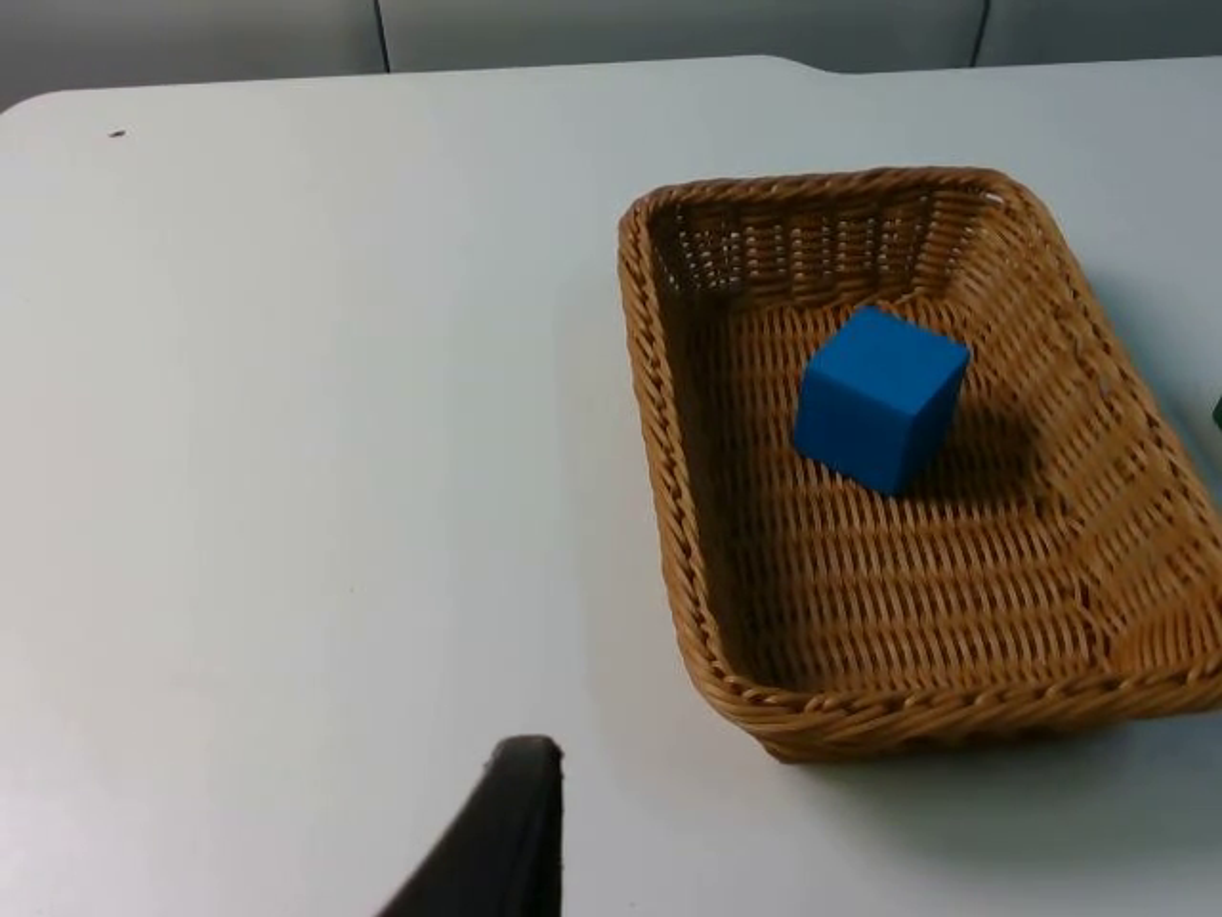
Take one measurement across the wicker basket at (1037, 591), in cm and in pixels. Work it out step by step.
Actual size ≈ 19.6 cm
Edges: (654, 485), (1164, 422)
Size in pixels = √((1164 - 654)² + (485 - 422)²) = 514 px
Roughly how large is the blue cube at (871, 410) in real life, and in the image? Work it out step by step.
Actual size ≈ 6.9 cm
Edges: (844, 474), (909, 323)
Size in pixels = √((909 - 844)² + (474 - 323)²) = 164 px
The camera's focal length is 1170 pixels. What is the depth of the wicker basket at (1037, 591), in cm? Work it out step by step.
Distance = focal length × actual size / size in pixels = 1170 × 19.6 / 514 = 44.6 cm
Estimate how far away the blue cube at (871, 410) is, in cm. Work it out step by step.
Distance = focal length × actual size / size in pixels = 1170 × 6.9 / 164 = 49.2 cm
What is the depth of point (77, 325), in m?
0.594
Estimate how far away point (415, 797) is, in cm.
42.5
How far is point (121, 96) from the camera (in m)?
0.734
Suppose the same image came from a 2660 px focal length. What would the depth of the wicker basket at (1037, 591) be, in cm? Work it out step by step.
Distance = focal length × actual size / size in pixels = 2660 × 19.6 / 514 = 101.4 cm
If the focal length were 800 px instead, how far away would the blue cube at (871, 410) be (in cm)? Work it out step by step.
Distance = focal length × actual size / size in pixels = 800 × 6.9 / 164 = 33.7 cm
